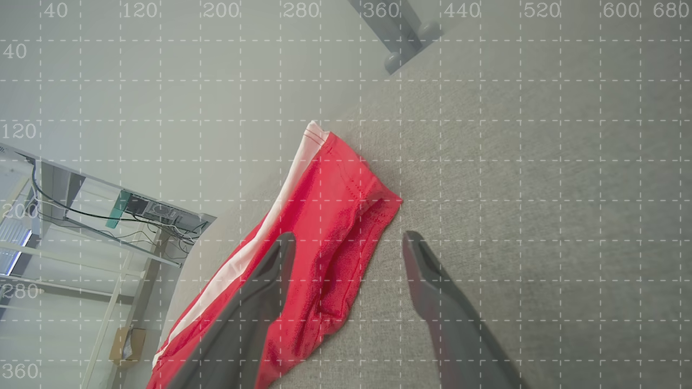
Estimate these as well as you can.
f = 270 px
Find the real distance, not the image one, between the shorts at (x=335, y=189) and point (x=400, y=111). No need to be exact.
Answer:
I'd say 97 millimeters.
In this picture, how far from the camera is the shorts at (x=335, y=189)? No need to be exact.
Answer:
The shorts at (x=335, y=189) sits about 216 millimeters away.
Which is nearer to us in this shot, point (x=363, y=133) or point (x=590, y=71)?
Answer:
Point (x=590, y=71) is closer to the camera.
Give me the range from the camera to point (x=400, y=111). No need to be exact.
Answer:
I'd estimate 243 millimeters.
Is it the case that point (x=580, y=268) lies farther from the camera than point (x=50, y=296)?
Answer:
No.
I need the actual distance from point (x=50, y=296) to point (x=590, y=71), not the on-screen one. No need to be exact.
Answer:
I'd say 2725 millimeters.
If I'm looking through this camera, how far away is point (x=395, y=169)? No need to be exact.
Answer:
Maybe 214 millimeters.
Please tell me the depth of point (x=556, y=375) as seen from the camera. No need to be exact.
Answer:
Its depth is about 100 millimeters.
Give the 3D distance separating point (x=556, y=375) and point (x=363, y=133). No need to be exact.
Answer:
That's roughly 227 millimeters.
